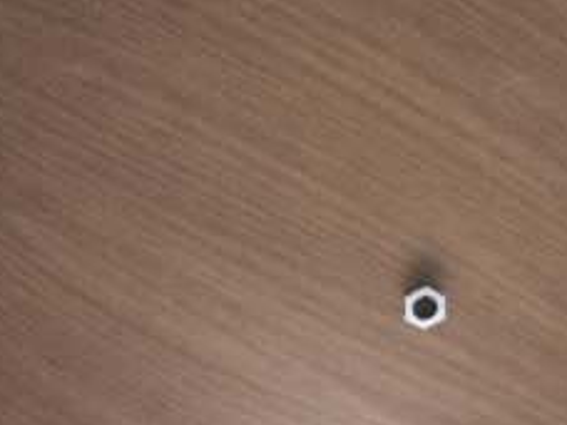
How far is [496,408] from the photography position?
0.214 metres

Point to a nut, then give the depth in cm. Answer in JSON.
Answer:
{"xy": [424, 316], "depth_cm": 20.3}

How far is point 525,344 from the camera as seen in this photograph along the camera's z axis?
8.11 inches

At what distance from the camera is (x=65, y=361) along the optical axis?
0.766 feet

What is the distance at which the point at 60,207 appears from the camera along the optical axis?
218 millimetres
